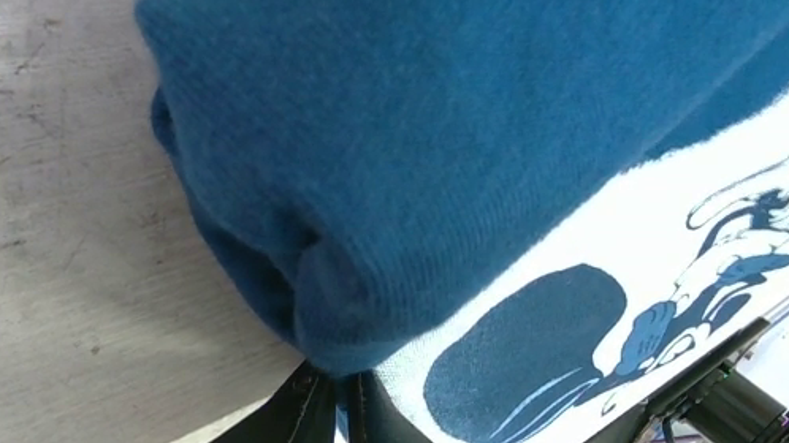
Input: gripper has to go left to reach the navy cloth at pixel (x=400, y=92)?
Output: No.
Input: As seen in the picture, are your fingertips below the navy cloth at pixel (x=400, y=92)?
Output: Yes.
